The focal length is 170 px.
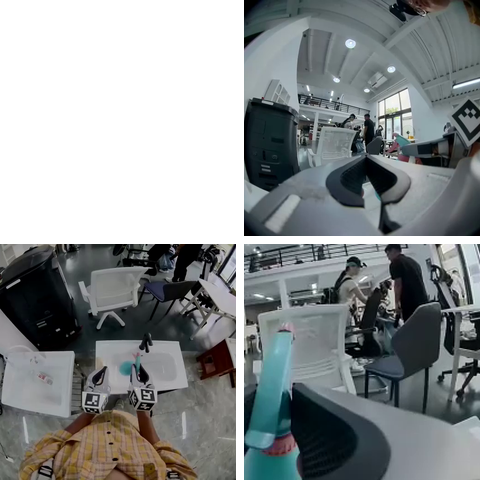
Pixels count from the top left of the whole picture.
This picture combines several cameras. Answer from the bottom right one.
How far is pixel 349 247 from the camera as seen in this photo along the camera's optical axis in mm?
4988

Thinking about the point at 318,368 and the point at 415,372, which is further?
the point at 415,372

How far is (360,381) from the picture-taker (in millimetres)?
2196

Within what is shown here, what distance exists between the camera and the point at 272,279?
4.525 metres

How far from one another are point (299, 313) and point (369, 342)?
3.710ft

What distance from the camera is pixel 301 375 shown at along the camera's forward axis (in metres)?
0.867

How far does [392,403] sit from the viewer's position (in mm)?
1636

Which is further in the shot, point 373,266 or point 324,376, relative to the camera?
point 373,266

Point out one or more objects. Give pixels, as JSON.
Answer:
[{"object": "teal spray bottle", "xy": [267, 465]}]

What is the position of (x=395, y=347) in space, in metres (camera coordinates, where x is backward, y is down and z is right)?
(-1.039, -0.076, 0.188)

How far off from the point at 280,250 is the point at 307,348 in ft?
19.291

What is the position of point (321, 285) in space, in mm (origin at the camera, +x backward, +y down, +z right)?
(-5539, -2637, -1265)

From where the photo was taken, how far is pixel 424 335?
1.107m

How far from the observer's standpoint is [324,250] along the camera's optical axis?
4.920 metres

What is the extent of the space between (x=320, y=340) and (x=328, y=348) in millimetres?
71

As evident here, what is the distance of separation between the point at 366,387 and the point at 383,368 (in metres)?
0.257

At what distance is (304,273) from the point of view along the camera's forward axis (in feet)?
15.320

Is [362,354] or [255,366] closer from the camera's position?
[255,366]
